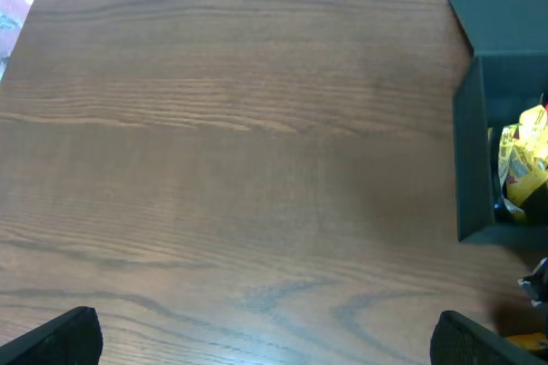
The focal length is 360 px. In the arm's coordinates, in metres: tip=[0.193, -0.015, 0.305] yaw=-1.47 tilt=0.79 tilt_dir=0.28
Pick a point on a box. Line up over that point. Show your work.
Box: at (544, 42)
Spot straight below the gripper: (312, 323)
Gap right in the picture ≈ 0.241 m
Gap up in the picture ≈ 0.268 m
Picture right, in the arm's axes = (cos(yaw), sin(yaw)) = (cos(-1.47), sin(-1.47)) = (0.101, -0.995)
Picture up, in the arm's axes = (-sin(yaw), cos(yaw)) = (0.995, 0.101)
Move = gap right × picture right + gap up × picture up = 0.241 × (0.101, -0.995) + 0.268 × (0.995, 0.101) = (0.291, -0.213) m
New position = tip + move = (0.193, -0.015) + (0.291, -0.213) = (0.484, -0.228) m
Length of the move = √(0.291² + (-0.213)²) = 0.361 m
Lined up to begin with (within 0.02 m)? 0.361 ≥ 0.02, so no
